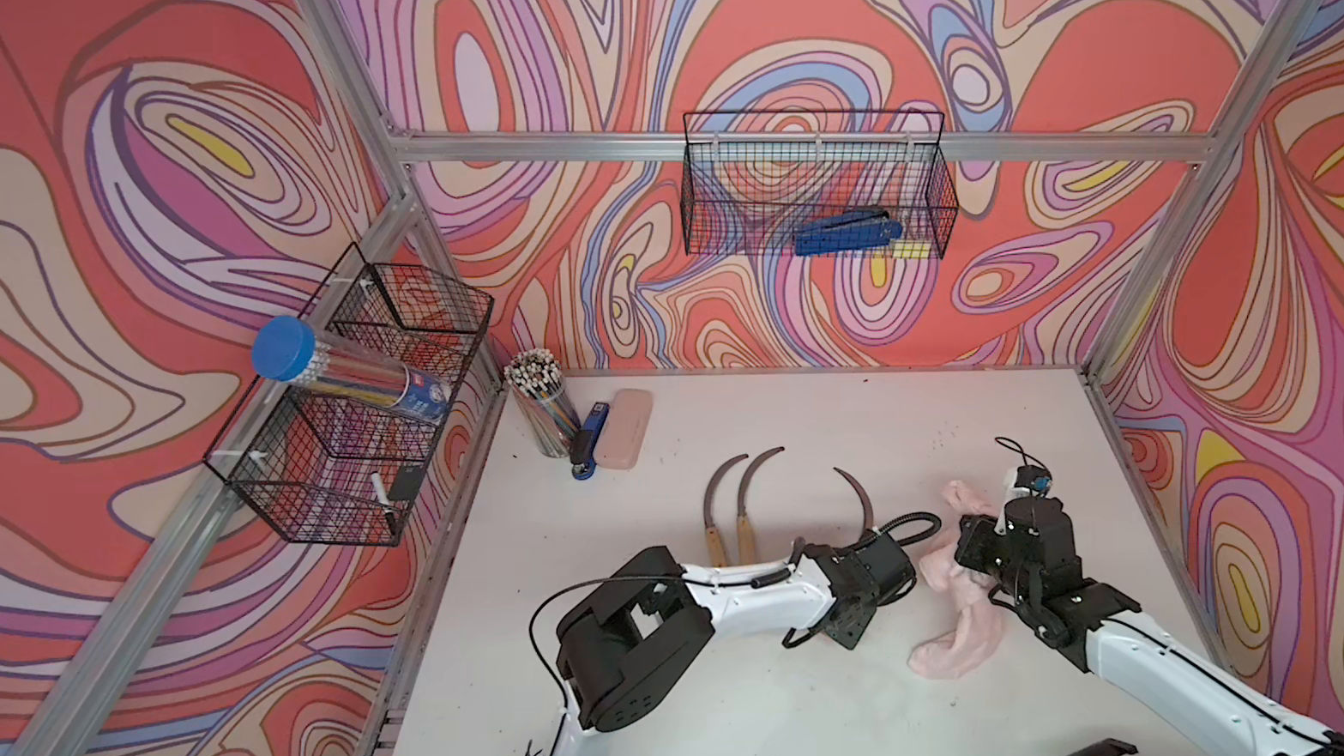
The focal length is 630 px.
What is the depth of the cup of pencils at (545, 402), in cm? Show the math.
Endpoints: (526, 349), (564, 455)
Actual span ≈ 19.5 cm
Apparent span = √((564 - 526)² + (455 - 349)²) = 113 px
Depth = focal length × actual span / apparent span = 630 × 19.5 / 113 = 108.7 cm
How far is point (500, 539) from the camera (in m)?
1.002
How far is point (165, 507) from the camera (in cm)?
58.7
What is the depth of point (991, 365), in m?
1.268
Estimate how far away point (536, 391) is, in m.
0.974
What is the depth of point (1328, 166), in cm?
74.7
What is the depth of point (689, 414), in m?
1.159
